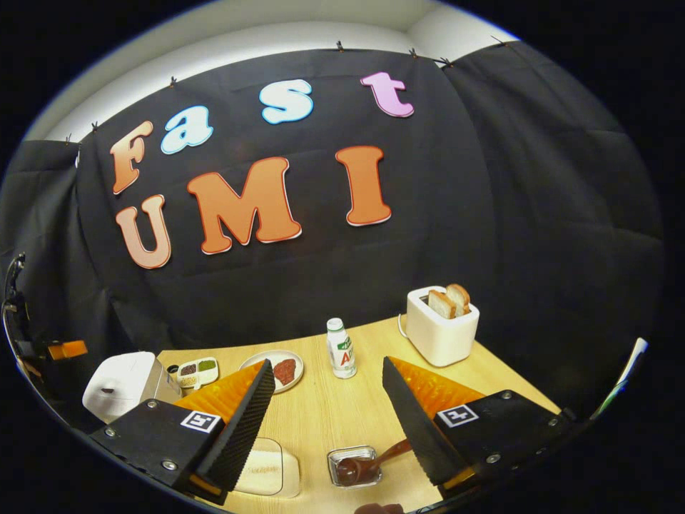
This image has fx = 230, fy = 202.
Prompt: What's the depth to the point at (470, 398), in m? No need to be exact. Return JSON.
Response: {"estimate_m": 0.08}

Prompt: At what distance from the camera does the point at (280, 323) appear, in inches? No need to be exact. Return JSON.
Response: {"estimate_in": 33}

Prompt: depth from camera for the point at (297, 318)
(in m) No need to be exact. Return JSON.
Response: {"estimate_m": 0.84}

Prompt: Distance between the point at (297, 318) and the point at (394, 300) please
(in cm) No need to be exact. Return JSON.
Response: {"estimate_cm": 39}

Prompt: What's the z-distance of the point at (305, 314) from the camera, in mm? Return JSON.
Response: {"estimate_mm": 838}

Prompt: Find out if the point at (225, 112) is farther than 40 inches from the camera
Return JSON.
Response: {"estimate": false}

